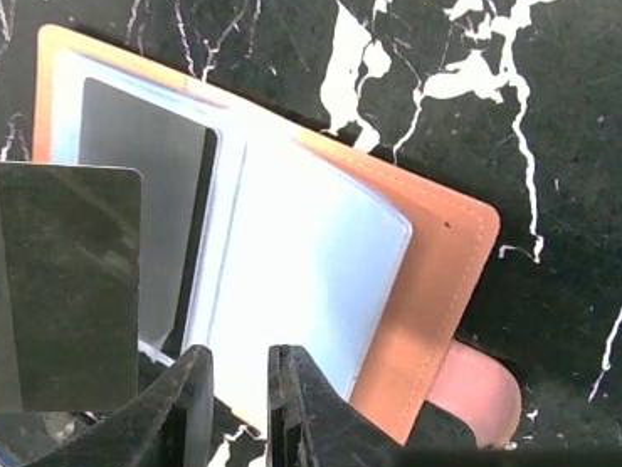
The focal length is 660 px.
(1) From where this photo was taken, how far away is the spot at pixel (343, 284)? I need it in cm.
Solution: Approximately 18.7 centimetres
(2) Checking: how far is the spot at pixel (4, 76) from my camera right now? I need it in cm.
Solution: Approximately 24.2 centimetres
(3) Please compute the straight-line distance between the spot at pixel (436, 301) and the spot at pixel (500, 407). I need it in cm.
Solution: Approximately 3.3 centimetres
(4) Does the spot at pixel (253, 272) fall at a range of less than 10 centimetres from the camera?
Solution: No
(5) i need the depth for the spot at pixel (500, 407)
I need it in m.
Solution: Approximately 0.177 metres
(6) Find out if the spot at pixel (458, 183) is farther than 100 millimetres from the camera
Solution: Yes
